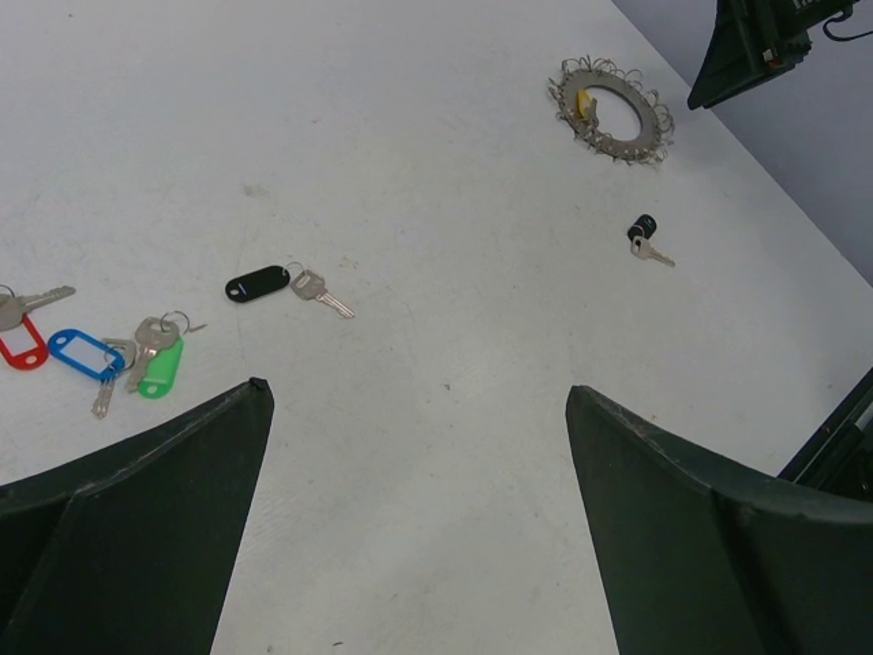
[request] If I tell someone standing where the camera is to look right of the black tag at (268, 280) to find the blue-tagged key at (77, 348), is that correct advice?
[reply] no
[request] Should someone behind the camera, looking the same way, grab the red tag at (32, 358) with their left or right hand to avoid reaching across their body?
[reply] left
[request] Counting everything to the gripper's right as seen by the camera, is the red tag at (32, 358) one of the things counted?
[reply] no
[request] If the black tag at (268, 280) is towed to the left on screen, is it being pulled toward the blue-tagged key at (77, 348)?
[reply] yes
[request] After rotating the image 180 degrees, would the green-tagged key at (156, 385) be shown lower than the black tag at (268, 280)?
[reply] no
